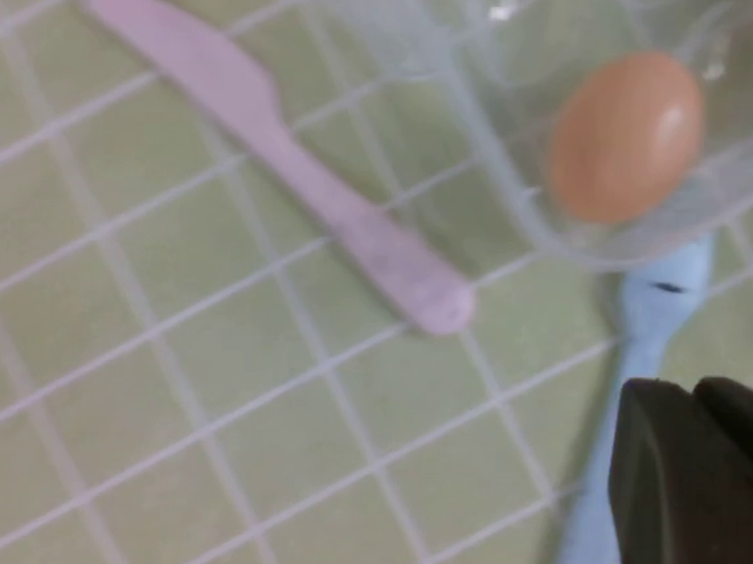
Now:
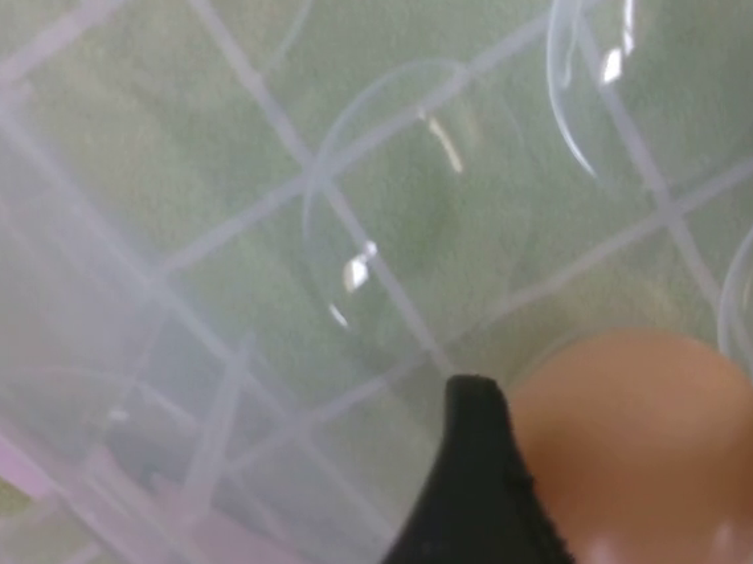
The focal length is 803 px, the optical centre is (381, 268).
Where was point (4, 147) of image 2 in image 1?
[308, 19]
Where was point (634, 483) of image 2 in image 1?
[635, 118]
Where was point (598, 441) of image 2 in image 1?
[619, 107]
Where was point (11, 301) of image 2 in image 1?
[294, 104]
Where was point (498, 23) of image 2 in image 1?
out of view
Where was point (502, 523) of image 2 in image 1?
on the gripper
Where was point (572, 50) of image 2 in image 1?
out of view
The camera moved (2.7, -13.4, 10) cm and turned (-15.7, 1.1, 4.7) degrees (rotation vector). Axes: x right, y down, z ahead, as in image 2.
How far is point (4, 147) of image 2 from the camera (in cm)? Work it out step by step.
In image 1: (308, 19)
Lens distortion: small
Without the rotation = (308, 19) rotated by (15.7, -1.1, -4.7) degrees = (248, -244)
Parallax in y = -244 − 147 = -391 px
Pixels from centre = -244 − 268 = -512 px
Depth = (focal length × move down − pixels from centre × move ahead) ÷ parallax = (803 × (-13.4) − (-512) × 10) ÷ (-391) = (-10760.2 − (-5120)) ÷ (-391) = -5640.2 ÷ (-391) = 14.4 cm
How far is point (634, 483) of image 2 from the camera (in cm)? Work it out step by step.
In image 1: (635, 118)
Lens distortion: small
Without the rotation = (635, 118) rotated by (15.7, -1.1, -4.7) degrees = (619, -149)
Parallax in y = -149 − 483 = -632 px
Pixels from centre = -149 − 268 = -417 px
Depth = (focal length × move down − pixels from centre × move ahead) ÷ parallax = (803 × (-13.4) − (-417) × 10) ÷ (-632) = (-10760.2 − (-4170)) ÷ (-632) = -6590.2 ÷ (-632) = 10.4 cm
